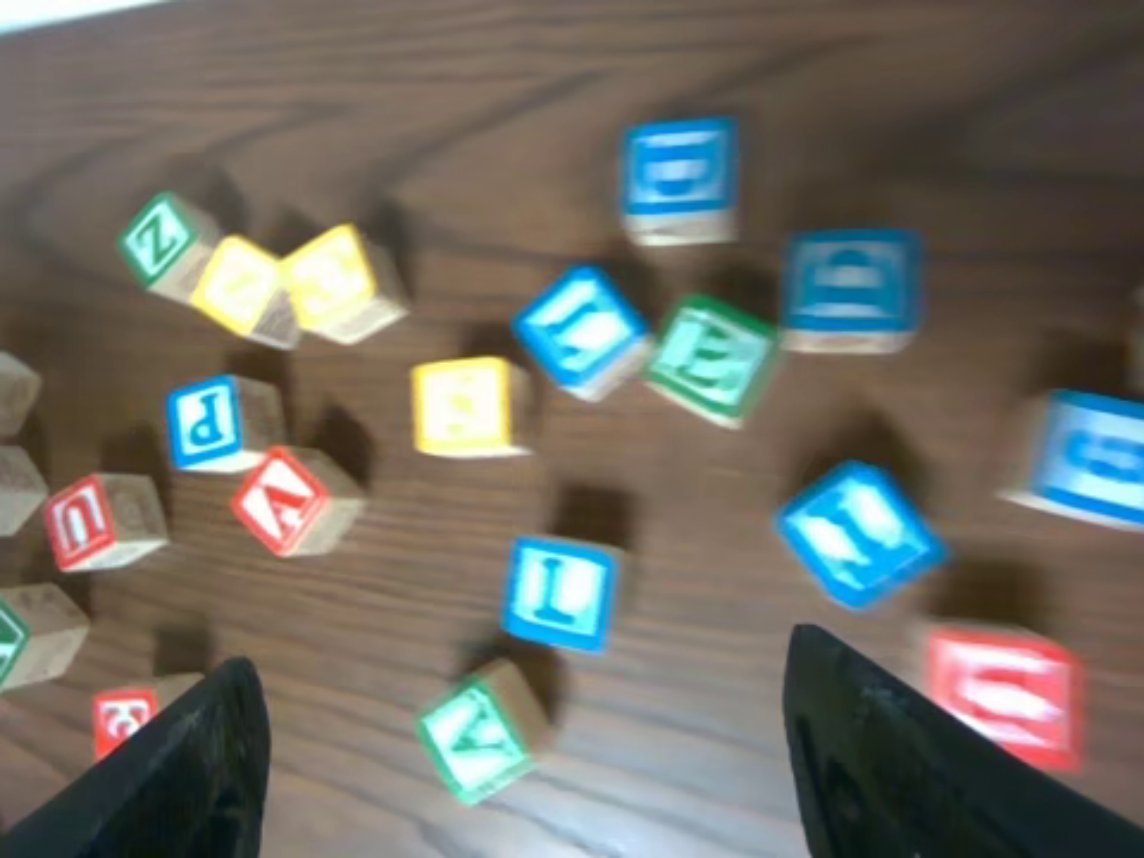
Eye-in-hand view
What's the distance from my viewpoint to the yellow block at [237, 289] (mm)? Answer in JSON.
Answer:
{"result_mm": 287}
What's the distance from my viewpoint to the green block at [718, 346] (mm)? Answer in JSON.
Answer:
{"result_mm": 230}
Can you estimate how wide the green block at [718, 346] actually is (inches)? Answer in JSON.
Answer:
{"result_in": 1.3}
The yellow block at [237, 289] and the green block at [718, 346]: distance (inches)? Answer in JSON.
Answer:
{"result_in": 6.9}
